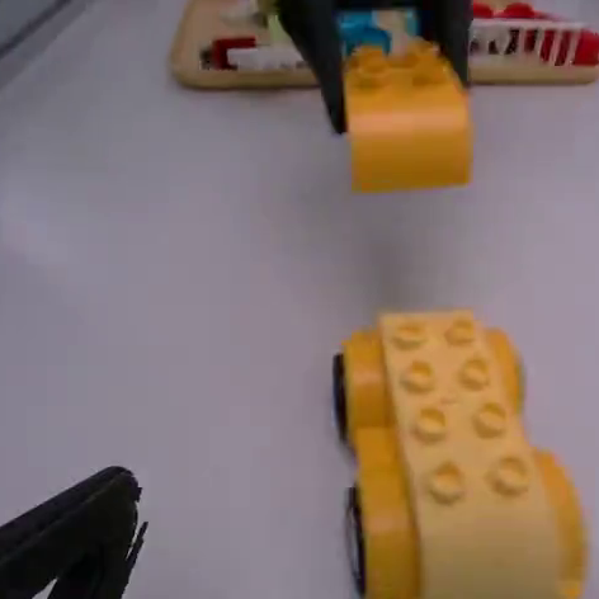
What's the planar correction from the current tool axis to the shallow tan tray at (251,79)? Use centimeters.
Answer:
left: 9.6, up: 6.7
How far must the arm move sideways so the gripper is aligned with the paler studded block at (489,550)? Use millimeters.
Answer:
right: 25
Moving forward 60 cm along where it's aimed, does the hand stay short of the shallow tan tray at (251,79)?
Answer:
Nope
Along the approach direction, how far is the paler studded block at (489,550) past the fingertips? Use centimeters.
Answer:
0.7
